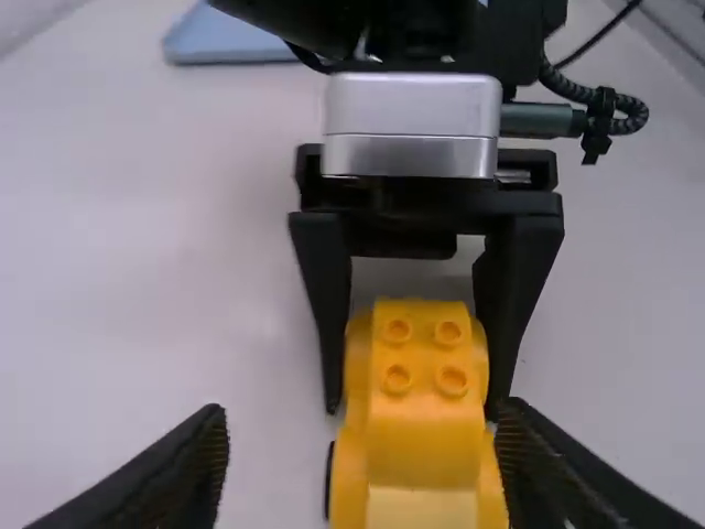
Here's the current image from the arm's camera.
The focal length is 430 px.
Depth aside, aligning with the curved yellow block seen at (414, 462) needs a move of one inch right and one inch down.
